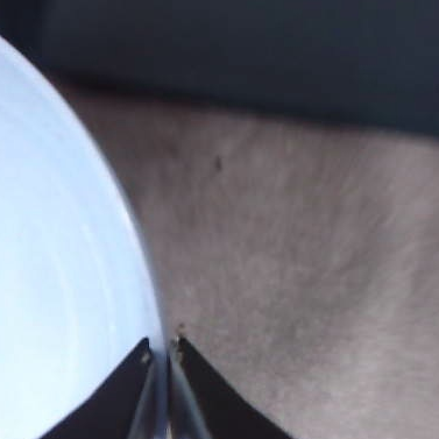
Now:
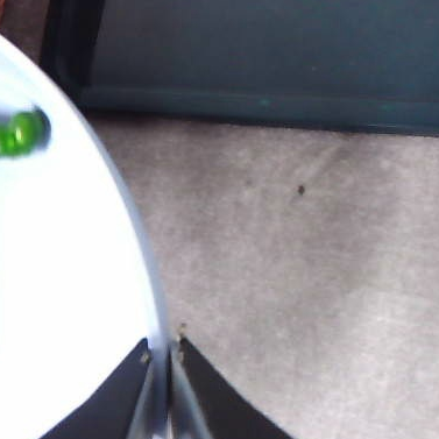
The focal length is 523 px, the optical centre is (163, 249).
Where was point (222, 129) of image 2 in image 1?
[154, 107]
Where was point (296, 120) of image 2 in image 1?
[218, 104]
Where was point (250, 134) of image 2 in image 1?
[178, 113]
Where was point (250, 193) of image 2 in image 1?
[174, 167]
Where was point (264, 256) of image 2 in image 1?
[181, 224]
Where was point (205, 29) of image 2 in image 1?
[147, 14]
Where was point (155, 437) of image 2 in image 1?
moved
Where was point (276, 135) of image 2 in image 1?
[200, 116]
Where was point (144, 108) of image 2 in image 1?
[86, 81]
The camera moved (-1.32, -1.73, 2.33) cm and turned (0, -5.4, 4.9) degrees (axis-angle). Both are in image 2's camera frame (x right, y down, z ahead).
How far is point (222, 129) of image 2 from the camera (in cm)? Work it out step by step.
Same point in image 1: (154, 107)
Lens distortion: small
With the camera's turn undone = (154, 107) rotated by (0, 5.4, -4.9) degrees = (191, 106)
Shift in x = 191 - 222 = -31 px
Pixels from centre = 191 - 163 = 28 px
Depth = (focal length × move right - pixels from centre × move ahead) / shift = (523 × (-1.32) - 28 × 2.33) / (-31) = (-690.36 - 65.24) / (-31) = -755.6 / (-31) = 24.4 cm
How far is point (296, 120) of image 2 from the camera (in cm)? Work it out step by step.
Same point in image 1: (218, 104)
Lens distortion: small
With the camera's turn undone = (218, 104) rotated by (0, 5.4, -4.9) degrees = (256, 96)
Shift in x = 256 - 296 = -40 px
Pixels from centre = 256 - 163 = 93 px
Depth = (focal length × move right - pixels from centre × move ahead) / shift = (523 × (-1.32) - 93 × 2.33) / (-40) = (-690.36 - 216.69) / (-40) = -907.05 / (-40) = 22.7 cm
